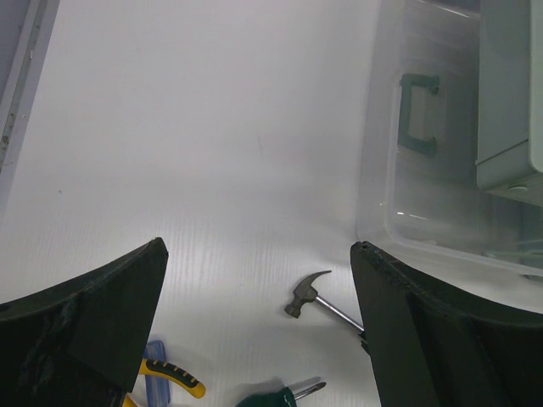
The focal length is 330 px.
In this photo, of pixel 268,343 and pixel 125,15, the one closer to the camera is pixel 268,343.
Pixel 270,117 sits 0.415 meters from the camera.
Seen from the camera, pixel 103,147 lies at a depth of 0.370 meters.
Between pixel 74,275 and pixel 384,97, the one lying at greater depth is pixel 384,97.
The vector from pixel 74,275 to pixel 268,343 has a length of 0.211 meters.
